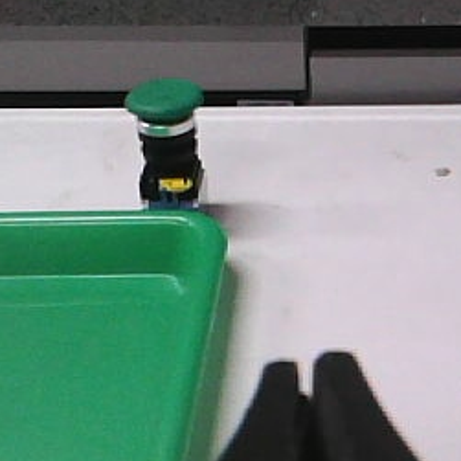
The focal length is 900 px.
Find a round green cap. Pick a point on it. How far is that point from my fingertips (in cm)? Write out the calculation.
Where the fingertips would meet: pixel (325, 427), depth: about 11.7 cm
Round green cap: pixel (168, 100), depth: about 44.1 cm
Ahead = object depth - fingertip depth = 44.1 - 11.7 = 32.4 cm
Right of the fingertips: about -6.9 cm
Down from the fingertips: about -7.0 cm
Distance = sqrt(ahead^2 + right^2 + down^2) = sqrt(32.4^2 + (-6.9)^2 + (-7.0)^2) = 33.9 cm
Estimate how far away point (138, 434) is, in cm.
35.1
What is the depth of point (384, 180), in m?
0.518
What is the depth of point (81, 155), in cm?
55.6
